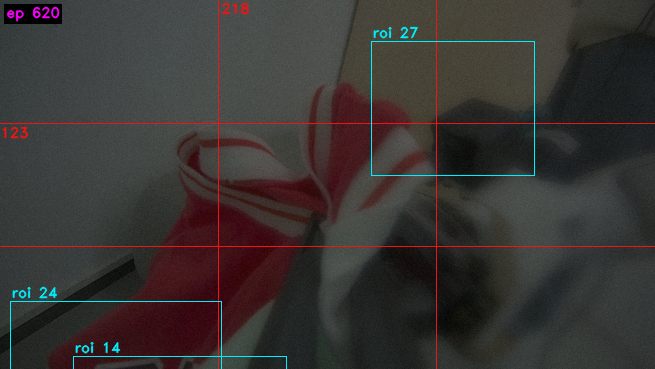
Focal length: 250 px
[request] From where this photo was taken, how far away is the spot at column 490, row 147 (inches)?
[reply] Maybe 4 in.
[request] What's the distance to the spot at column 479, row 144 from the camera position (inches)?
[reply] The camera is 4 in from the spot at column 479, row 144.
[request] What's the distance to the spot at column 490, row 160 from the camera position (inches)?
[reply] It's about 4 in away.
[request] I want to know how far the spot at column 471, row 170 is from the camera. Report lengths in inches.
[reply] Roughly 5 in from the viewpoint.
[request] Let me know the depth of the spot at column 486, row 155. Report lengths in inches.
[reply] It's about 4 in away.
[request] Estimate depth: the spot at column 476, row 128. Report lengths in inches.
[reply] Estimated at 4 in.
